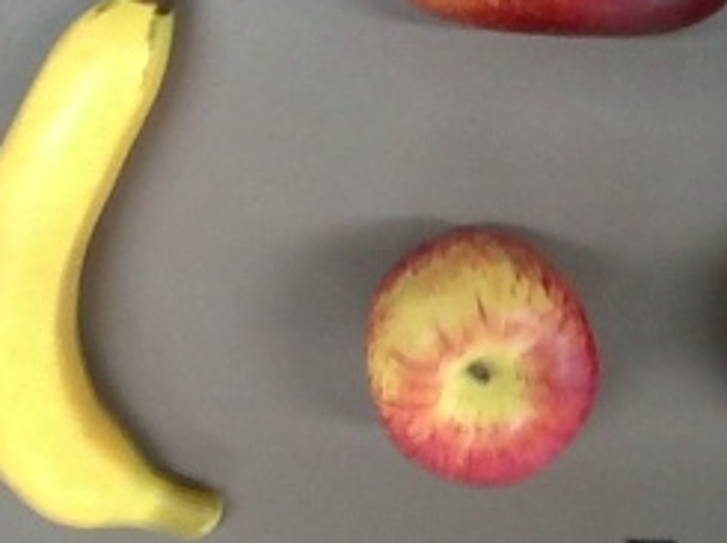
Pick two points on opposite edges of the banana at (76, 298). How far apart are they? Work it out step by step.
True size ~ 16.3 cm
Opposite edges: (52, 51), (98, 526)
Size in pixels = sqrt((98 - 52)**2 + (526 - 51)**2) = 477 px
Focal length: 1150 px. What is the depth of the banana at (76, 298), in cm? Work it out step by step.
Distance = focal length * true size / size in pixels = 1150 * 16.3 / 477 = 39.3 cm
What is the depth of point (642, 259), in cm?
39.3
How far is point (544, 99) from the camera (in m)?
0.384
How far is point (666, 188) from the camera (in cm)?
38.7
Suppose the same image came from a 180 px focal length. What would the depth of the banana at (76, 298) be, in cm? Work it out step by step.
Distance = focal length * true size / size in pixels = 180 * 16.3 / 477 = 6.2 cm
